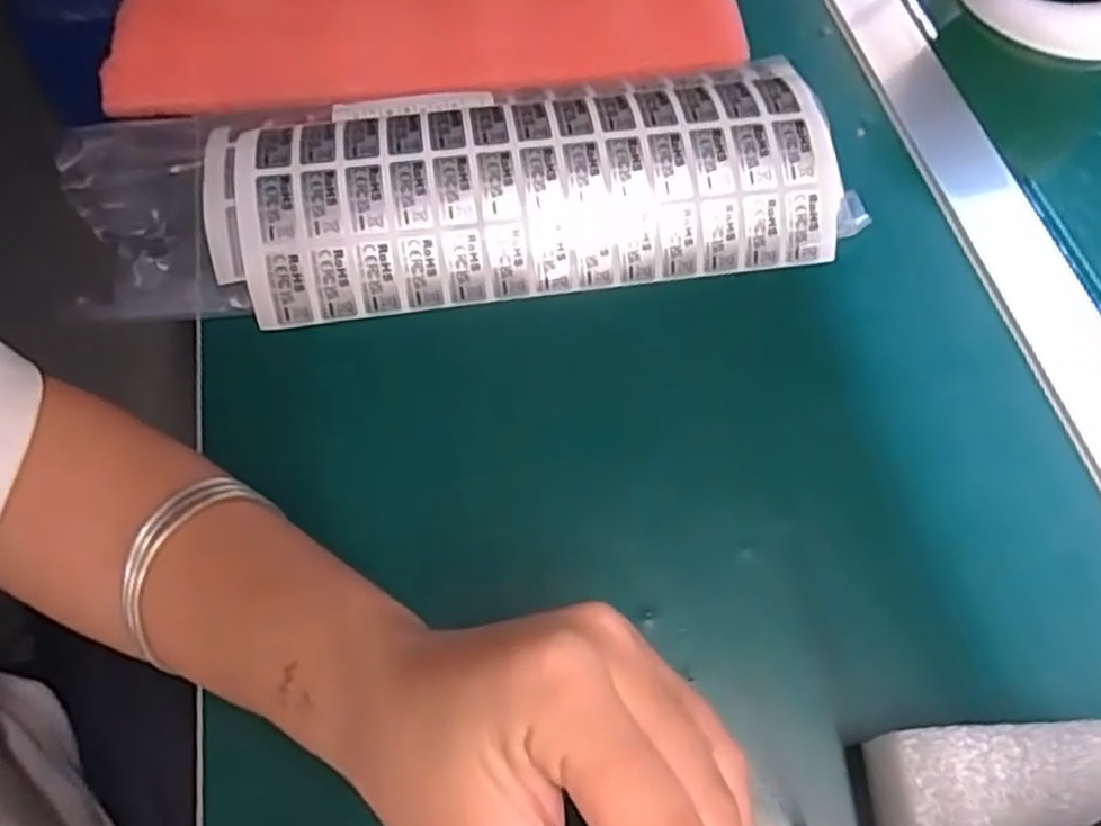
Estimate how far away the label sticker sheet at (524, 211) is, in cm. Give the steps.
Endpoints: (205, 231), (835, 152)
True size: about 28.7 cm
Apparent size = sqrt((835 - 205)^2 + (231 - 152)^2) = 635 px
Focal length: about 820 px
Depth = focal length * true size / apparent size = 820 * 28.7 / 635 = 37.1 cm
